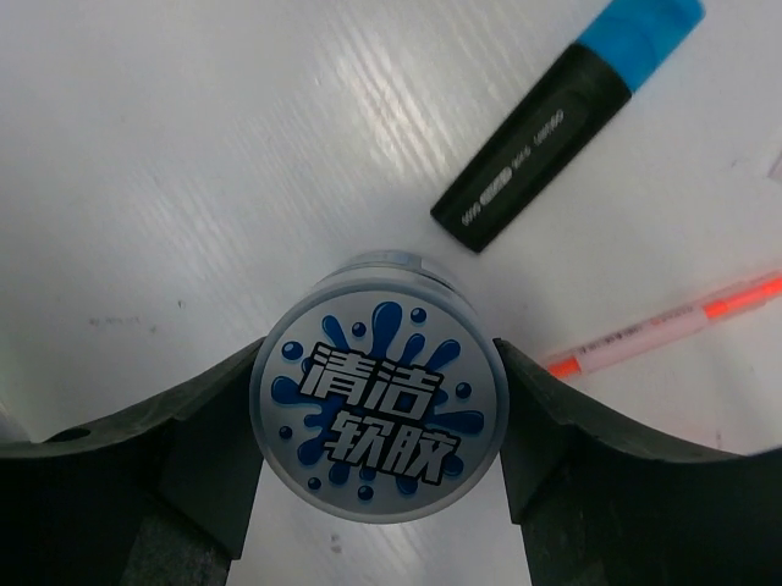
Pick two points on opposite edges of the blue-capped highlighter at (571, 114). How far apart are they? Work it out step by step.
True span ≈ 2.5 cm
Endpoints: (538, 84), (594, 135)
Span in the image = √((594 - 538)² + (135 - 84)²) = 76 px
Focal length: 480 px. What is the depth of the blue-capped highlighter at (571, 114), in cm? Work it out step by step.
Distance = focal length · true span / span in the image = 480 · 2.5 / 76 = 15.8 cm
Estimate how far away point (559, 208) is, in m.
0.174
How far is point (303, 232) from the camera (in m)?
0.178
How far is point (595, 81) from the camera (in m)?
0.152
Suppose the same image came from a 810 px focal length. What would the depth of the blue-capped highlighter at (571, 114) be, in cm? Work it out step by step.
Distance = focal length · true span / span in the image = 810 · 2.5 / 76 = 26.6 cm
